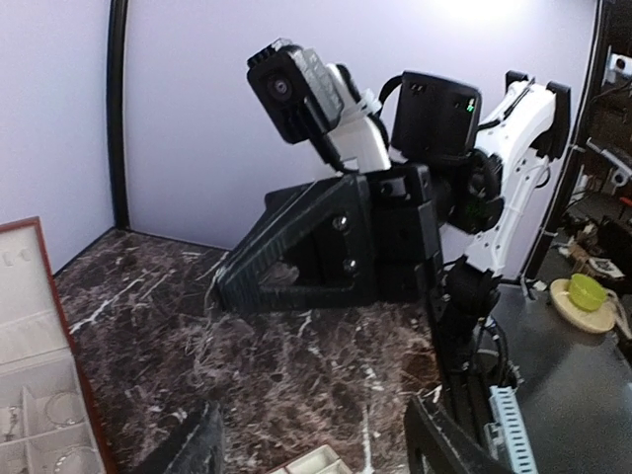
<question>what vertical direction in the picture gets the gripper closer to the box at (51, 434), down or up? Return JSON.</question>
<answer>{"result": "down"}</answer>
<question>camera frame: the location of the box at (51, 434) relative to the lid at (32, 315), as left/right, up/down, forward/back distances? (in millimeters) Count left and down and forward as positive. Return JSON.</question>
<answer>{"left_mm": -49, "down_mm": 124, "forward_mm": -51}</answer>
